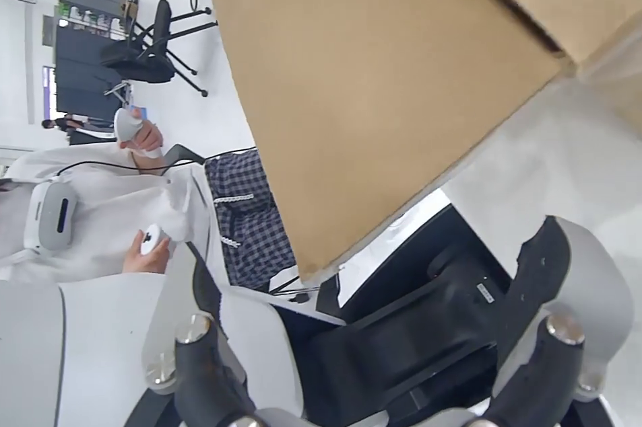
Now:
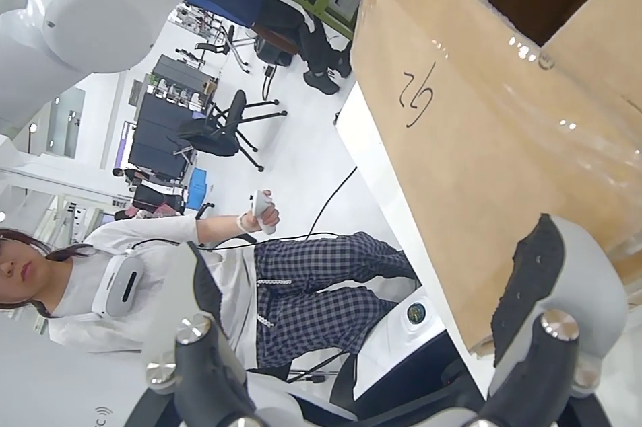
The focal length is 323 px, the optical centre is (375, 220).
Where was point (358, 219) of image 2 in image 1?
hidden
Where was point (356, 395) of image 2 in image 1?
[342, 303]
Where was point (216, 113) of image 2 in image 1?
[139, 31]
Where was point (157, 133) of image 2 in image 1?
[81, 73]
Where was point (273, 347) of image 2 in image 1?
[245, 267]
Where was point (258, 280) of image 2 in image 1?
[215, 199]
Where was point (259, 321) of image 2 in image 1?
[224, 243]
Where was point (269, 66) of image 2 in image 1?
out of view
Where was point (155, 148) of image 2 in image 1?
[82, 91]
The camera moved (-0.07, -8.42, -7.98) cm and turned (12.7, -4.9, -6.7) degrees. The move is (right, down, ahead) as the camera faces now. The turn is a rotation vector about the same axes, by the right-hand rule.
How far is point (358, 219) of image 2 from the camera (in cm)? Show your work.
Same point in image 1: hidden, so can't triangulate
Estimated depth ≈ 167.1 cm
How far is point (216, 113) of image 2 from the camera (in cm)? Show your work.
Same point in image 1: (139, 31)
Lens distortion: too large to triangulate
Estimated depth ≈ 295.8 cm
